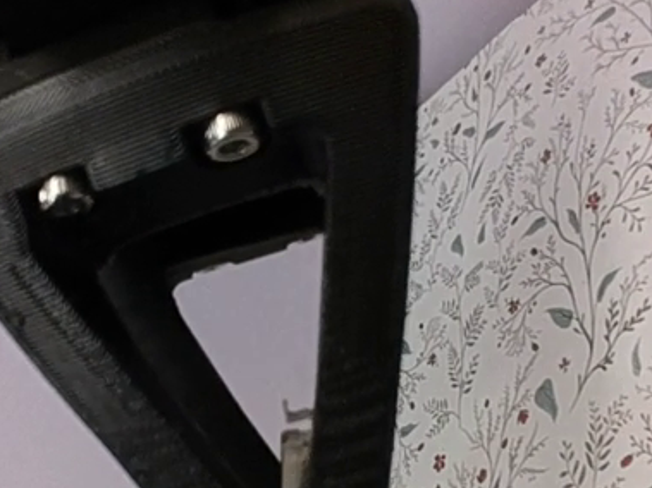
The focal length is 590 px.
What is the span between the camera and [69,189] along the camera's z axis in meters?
0.07

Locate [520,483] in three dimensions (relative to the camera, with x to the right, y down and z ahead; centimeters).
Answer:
(13.5, 16.1, 36.4)

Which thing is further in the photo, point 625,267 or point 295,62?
point 625,267

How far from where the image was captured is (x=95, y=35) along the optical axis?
0.202 feet

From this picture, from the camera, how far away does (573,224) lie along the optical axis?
1.392 ft

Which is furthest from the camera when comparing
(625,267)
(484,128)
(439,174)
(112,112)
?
(439,174)

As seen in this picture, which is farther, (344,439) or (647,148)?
(647,148)

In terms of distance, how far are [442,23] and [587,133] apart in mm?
362

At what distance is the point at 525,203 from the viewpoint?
1.621ft

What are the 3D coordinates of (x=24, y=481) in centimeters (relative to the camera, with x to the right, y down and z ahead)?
(-32.1, 25.0, 53.3)

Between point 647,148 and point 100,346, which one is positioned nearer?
point 100,346

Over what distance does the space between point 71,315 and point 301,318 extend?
26.23 inches

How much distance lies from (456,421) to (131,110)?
17.73 inches

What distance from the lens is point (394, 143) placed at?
6.8cm

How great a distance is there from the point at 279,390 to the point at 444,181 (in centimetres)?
31.2

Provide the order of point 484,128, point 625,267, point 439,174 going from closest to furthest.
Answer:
point 625,267, point 484,128, point 439,174

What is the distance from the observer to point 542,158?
0.49 m

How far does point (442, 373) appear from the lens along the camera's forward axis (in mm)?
510

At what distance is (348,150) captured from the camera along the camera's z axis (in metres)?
0.07

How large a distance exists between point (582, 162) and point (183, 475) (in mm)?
443

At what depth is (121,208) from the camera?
0.07 m

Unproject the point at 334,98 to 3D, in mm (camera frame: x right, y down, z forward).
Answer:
(1, -16, 65)

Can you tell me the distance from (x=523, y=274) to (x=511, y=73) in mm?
256
